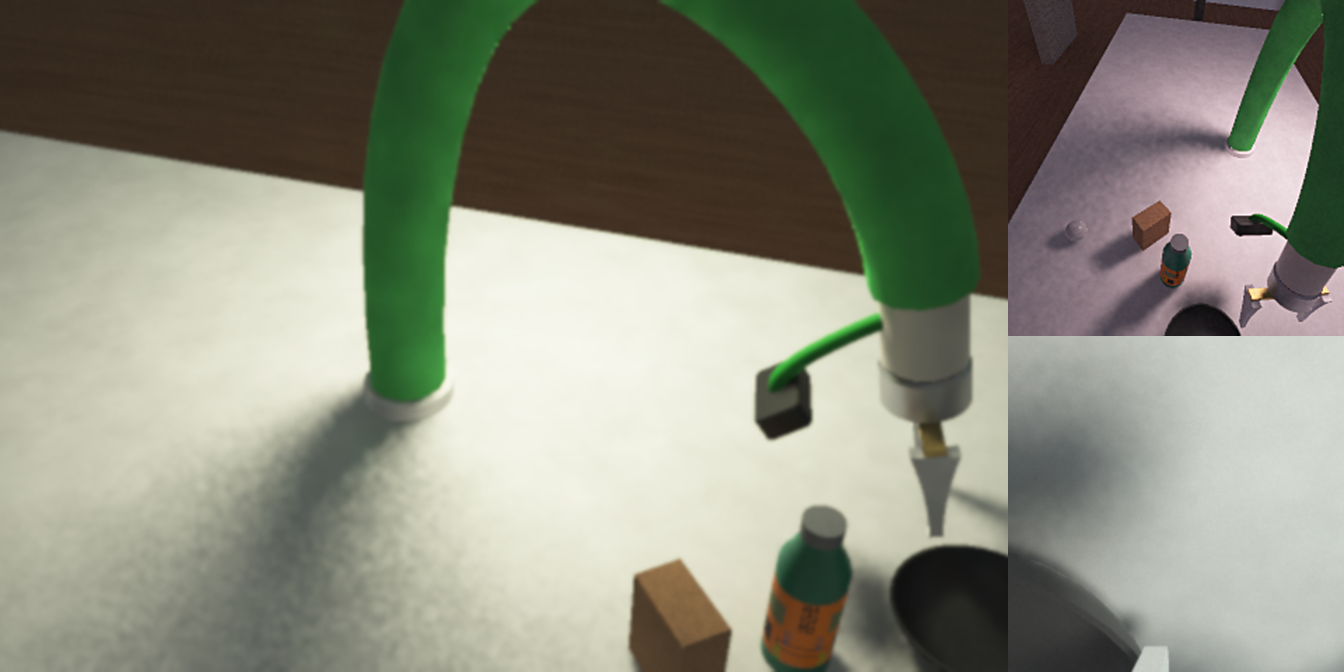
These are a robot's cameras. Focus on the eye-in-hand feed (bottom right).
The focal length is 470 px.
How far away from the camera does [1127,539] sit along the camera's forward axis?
6.59 inches

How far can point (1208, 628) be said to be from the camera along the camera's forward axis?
191 millimetres

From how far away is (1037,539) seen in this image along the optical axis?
6.79 inches

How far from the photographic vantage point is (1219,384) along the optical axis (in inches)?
5.08

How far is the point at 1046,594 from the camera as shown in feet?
0.453

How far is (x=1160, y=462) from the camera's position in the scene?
14.7cm

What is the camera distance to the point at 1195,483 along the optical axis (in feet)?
0.490
